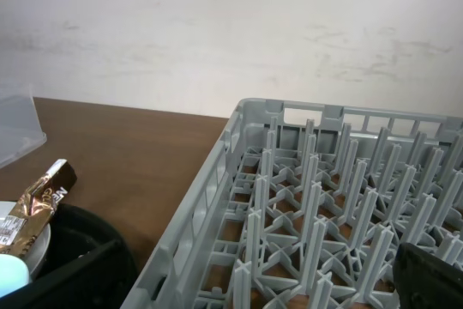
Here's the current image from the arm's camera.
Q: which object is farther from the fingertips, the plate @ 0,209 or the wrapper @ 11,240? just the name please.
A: the plate
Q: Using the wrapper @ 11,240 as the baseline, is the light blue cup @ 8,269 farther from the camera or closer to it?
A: closer
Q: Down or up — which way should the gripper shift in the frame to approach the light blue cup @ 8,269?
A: down
